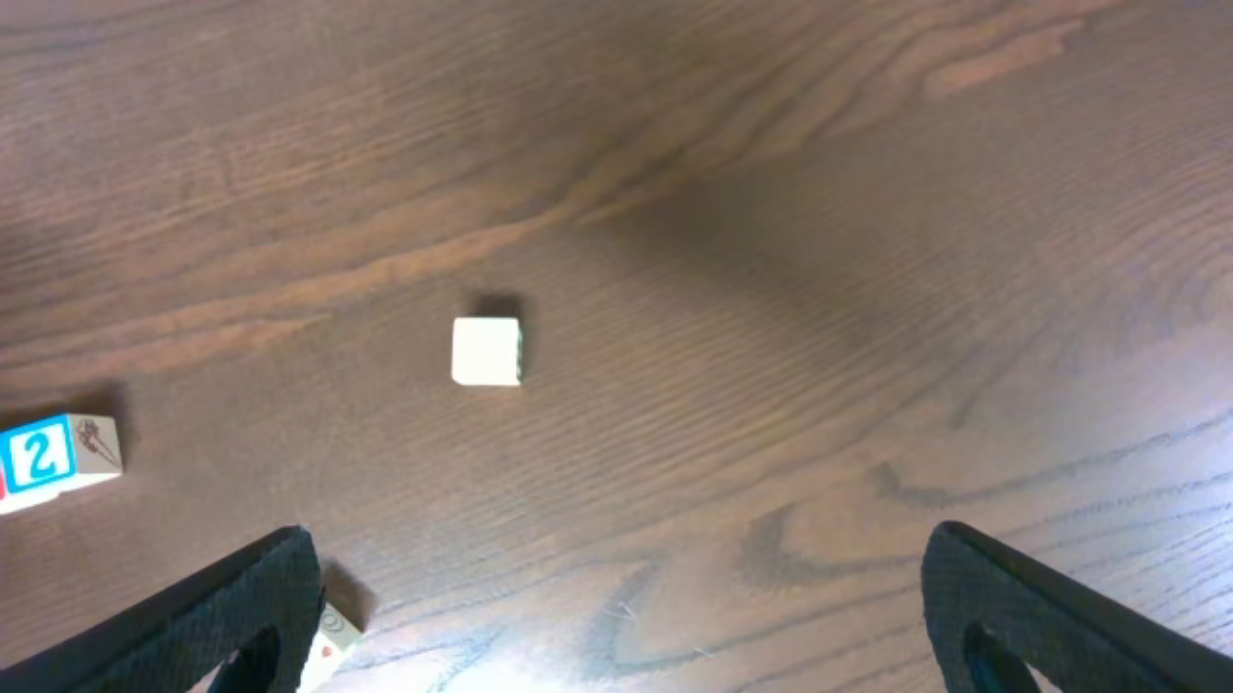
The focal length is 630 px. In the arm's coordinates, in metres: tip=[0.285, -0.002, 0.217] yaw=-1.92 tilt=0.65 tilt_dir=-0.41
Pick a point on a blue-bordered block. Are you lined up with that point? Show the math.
Blue-bordered block: pixel (35, 445)
Spot straight below the gripper: (592, 510)
Error right in the picture ≈ -0.252 m
Error up in the picture ≈ 0.028 m
Picture right, in the arm's axes = (cos(yaw), sin(yaw)) = (cos(-1.92), sin(-1.92)) = (-0.342, -0.940)
Picture up, in the arm's axes = (-sin(yaw), cos(yaw)) = (0.940, -0.342)
Move = error right × picture right + error up × picture up = -0.252 × (-0.342, -0.940) + 0.028 × (0.940, -0.342) = (0.113, 0.227) m
Target = tip + move = (0.285, -0.002) + (0.113, 0.227) = (0.398, 0.225) m
Distance to move = √(0.113² + 0.227²) = 0.254 m
Lined up (within 0.02 m)? 0.254 ≥ 0.02, so no
